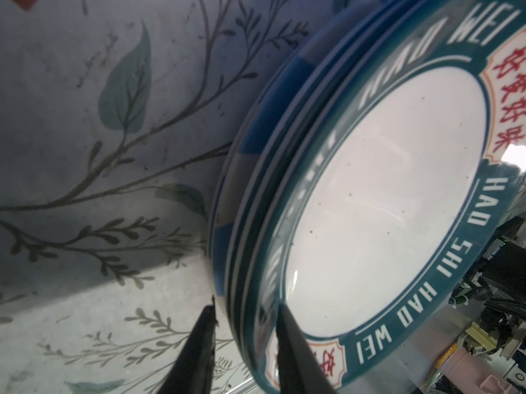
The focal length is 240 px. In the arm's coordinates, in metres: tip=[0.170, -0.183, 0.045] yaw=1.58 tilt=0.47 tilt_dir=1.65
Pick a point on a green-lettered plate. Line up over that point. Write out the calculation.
Green-lettered plate: at (381, 198)
Spot straight below the gripper: (242, 320)
Offset right in the image ≈ 0.080 m
Offset up in the image ≈ 0.029 m
Image right, in the arm's axes = (cos(yaw), sin(yaw)) = (cos(1.58), sin(1.58)) = (-0.009, 1.000)
Image up, in the arm's axes = (-sin(yaw), cos(yaw)) = (-1.000, -0.009)
Move = offset right · image right + offset up · image up = 0.080 · (-0.009, 1.000) + 0.029 · (-1.000, -0.009) = (-0.030, 0.080) m
New position = tip + move = (0.170, -0.183) + (-0.030, 0.080) = (0.140, -0.103) m
Distance to move = √((-0.030)² + 0.080²) = 0.085 m
Already lined up (within 0.02 m)? 0.085 ≥ 0.02, so no
